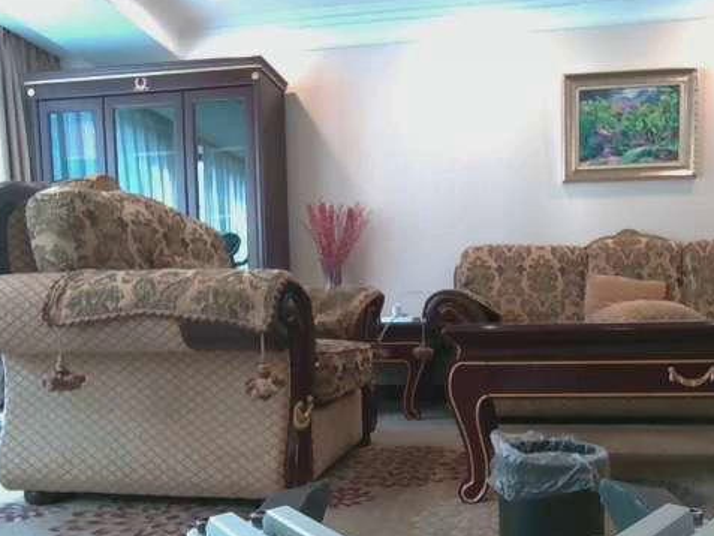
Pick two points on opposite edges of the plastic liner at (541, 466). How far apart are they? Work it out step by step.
Real size ≈ 22.7 cm
Opposite edges: (491, 466), (606, 466)
Size in the image = 606 − 491 = 115 px
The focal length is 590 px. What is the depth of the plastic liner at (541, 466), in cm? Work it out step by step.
Depth = focal length × real size ÷ size in the image = 590 × 22.7 ÷ 115 = 116.5 cm
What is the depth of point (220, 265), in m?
2.349
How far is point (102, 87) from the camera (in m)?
3.609
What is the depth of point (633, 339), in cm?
162.7
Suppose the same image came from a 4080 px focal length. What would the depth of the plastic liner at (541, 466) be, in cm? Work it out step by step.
Depth = focal length × real size ÷ size in the image = 4080 × 22.7 ÷ 115 = 805.4 cm
